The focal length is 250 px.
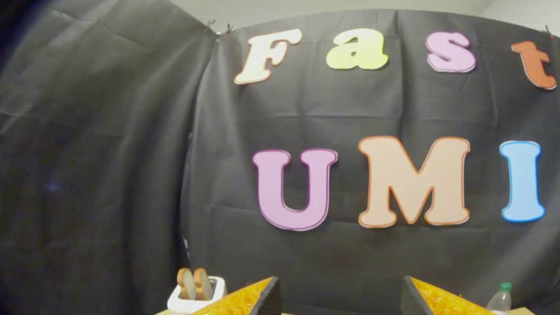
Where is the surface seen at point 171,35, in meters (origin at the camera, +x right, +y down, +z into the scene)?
(-0.608, -0.716, 1.056)

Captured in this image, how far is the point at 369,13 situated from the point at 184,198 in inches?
48.99

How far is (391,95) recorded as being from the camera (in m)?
0.80

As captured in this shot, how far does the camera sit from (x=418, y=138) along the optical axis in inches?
28.61

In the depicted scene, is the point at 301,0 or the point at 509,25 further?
the point at 301,0

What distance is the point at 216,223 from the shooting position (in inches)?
37.23

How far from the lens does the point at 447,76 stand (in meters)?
0.73

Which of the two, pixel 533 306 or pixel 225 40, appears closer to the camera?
pixel 533 306

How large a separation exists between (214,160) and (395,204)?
0.72 metres

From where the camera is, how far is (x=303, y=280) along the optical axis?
76.4 centimetres

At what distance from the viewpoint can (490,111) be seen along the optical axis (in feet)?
2.08

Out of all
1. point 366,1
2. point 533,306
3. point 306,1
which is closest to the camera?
point 533,306

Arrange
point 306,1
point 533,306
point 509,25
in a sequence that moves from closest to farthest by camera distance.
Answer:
point 533,306
point 509,25
point 306,1

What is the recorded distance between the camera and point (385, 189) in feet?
2.39

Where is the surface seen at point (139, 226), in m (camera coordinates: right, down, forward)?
(-0.572, 0.274, 0.841)

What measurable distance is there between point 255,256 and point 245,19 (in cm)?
162.4

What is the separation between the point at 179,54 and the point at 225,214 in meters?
0.90

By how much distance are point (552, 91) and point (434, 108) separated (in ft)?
1.92

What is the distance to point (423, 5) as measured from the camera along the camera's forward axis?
1.03m

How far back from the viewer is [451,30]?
76.6 cm

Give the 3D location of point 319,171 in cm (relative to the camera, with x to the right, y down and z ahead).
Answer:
(13.0, 5.4, 82.9)

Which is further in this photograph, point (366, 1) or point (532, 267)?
point (366, 1)

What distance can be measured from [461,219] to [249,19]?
1749 mm
